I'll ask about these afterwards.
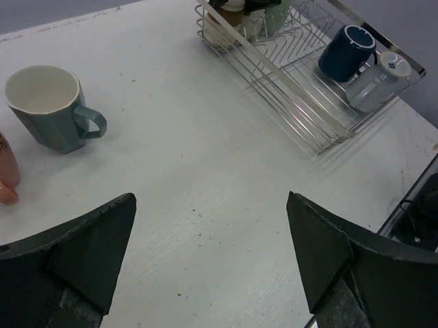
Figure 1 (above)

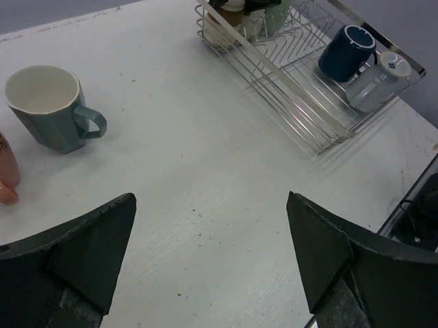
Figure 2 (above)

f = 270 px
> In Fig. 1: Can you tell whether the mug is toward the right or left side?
left
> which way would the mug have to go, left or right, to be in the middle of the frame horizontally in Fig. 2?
right
